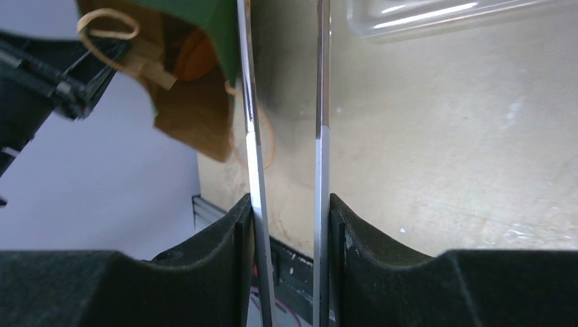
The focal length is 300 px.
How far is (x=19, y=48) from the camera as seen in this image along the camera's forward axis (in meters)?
0.266

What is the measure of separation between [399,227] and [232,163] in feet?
1.262

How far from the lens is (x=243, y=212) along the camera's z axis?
0.114m

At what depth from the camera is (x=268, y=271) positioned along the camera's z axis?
0.120 meters

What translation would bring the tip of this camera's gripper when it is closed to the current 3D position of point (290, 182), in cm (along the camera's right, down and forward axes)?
(-0.5, 0.8, 32.7)

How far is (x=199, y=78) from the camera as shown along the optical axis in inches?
18.68

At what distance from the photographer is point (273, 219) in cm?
53.3

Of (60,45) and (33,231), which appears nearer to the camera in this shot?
(60,45)

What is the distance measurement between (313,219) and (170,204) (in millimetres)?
492

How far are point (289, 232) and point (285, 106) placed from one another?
0.688 ft

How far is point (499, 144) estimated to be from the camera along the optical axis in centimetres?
24.6

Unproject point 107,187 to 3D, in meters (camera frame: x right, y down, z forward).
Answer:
(-0.437, 0.047, 0.681)

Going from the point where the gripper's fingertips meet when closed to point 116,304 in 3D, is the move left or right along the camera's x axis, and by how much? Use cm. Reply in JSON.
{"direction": "left", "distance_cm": 2.0}

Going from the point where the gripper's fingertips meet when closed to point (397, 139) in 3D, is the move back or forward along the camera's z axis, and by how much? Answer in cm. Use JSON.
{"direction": "forward", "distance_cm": 17.0}

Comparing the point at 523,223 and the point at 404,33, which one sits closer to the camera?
the point at 523,223

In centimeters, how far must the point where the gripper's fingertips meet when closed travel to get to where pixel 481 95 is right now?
20.7

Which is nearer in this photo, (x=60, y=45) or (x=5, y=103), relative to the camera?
(x=5, y=103)

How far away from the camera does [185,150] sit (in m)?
0.785

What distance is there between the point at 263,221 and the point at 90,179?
698 millimetres

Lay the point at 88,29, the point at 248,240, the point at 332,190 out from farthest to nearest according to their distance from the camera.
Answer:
the point at 332,190, the point at 88,29, the point at 248,240

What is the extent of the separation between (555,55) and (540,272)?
25.8cm

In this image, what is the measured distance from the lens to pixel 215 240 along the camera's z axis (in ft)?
0.284

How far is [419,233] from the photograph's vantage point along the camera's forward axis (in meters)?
0.317

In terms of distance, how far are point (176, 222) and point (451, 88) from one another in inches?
29.25

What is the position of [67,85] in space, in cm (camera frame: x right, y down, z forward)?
(-21.8, -7.8, 27.8)

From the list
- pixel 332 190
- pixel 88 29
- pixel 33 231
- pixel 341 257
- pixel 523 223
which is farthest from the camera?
pixel 33 231

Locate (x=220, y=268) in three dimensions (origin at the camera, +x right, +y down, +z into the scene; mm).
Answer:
(-18, 25, 72)
